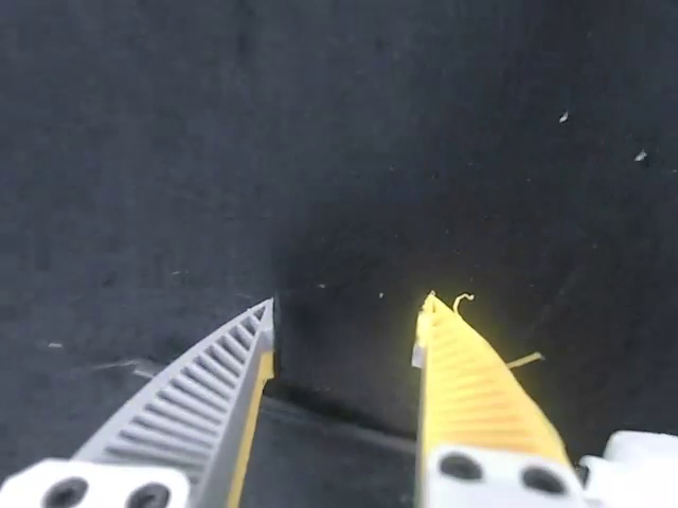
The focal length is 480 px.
Operator: Need depth of the spot at <193, 246> from the camera.
Robot: ~13.1cm
Operator: The spot at <86, 302> — depth?
Robot: ~13.3cm
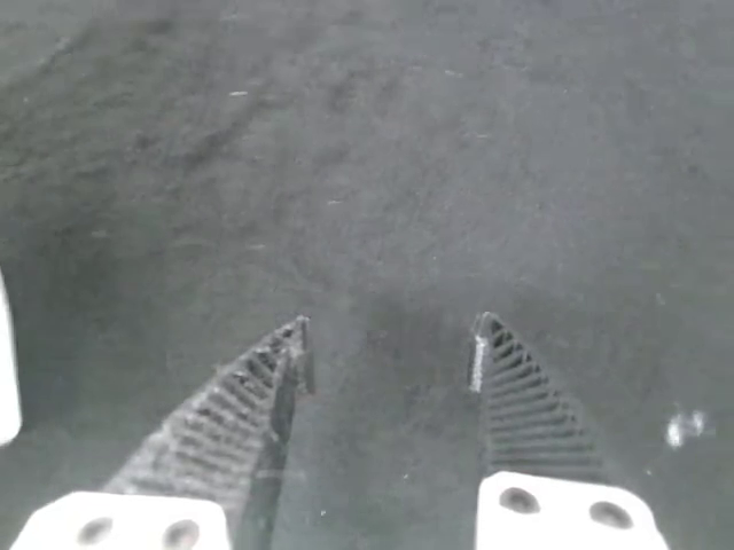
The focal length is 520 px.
Operator: Need depth of the spot at <126, 347> from the camera.
Robot: ~14.6cm
Operator: The spot at <663, 199> — depth?
Robot: ~14.4cm
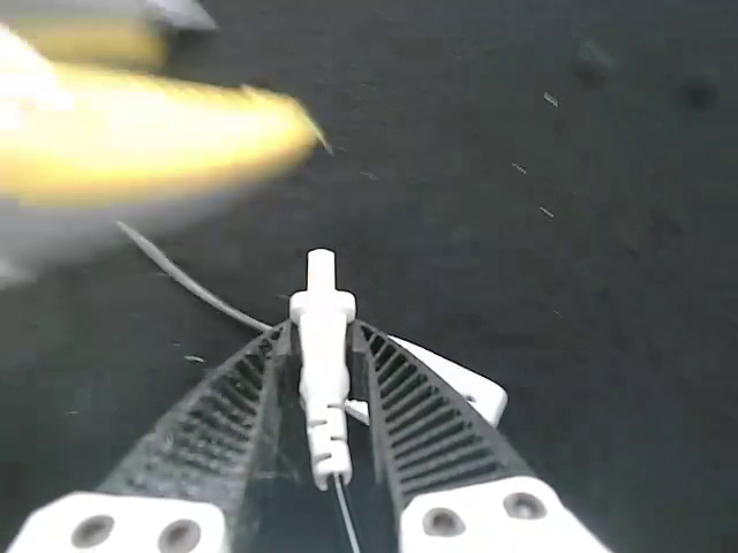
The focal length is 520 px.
Operator: Need depth of the spot at <75, 336> from the camera.
Robot: ~19.6cm
Operator: The spot at <634, 197> — depth?
Robot: ~22.2cm
